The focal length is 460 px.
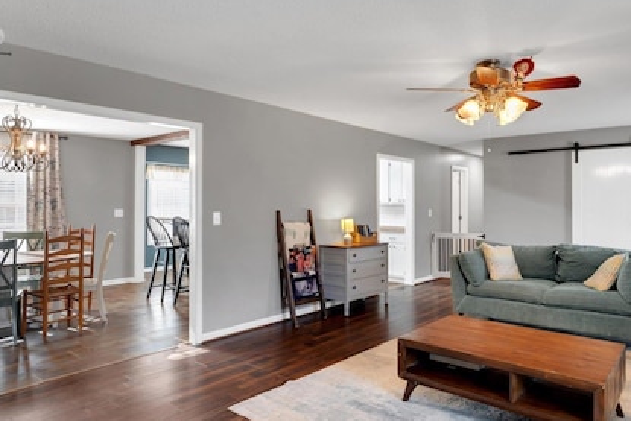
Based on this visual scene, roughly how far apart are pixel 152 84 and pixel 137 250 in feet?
14.2

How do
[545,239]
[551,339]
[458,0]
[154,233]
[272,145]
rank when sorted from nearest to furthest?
1. [458,0]
2. [551,339]
3. [272,145]
4. [545,239]
5. [154,233]

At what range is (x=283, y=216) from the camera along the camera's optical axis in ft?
16.6

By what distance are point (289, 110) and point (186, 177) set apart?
3.69 m

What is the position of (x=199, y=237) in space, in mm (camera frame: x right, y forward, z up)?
(-1013, 4272, -240)

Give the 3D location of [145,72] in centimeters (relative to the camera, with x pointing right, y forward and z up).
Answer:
(-135, 384, 112)

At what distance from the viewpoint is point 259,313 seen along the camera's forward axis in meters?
4.81

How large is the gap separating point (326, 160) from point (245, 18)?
2.93 meters

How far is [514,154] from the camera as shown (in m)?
6.44

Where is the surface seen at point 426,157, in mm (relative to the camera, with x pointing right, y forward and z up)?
(1802, 7195, 859)

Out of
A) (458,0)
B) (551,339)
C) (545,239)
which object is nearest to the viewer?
(458,0)

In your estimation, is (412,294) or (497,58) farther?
(412,294)

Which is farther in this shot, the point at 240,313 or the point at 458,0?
the point at 240,313

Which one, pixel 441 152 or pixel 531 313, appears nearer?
pixel 531 313

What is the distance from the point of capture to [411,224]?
22.6 ft

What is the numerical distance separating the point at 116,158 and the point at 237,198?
3760 mm

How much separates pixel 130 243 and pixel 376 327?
468 cm

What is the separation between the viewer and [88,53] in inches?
134

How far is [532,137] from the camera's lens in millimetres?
6336

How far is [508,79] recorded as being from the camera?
299 centimetres

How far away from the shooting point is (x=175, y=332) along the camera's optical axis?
4.66 metres

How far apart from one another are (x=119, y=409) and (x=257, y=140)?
8.83 feet

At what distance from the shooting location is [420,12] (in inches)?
97.9
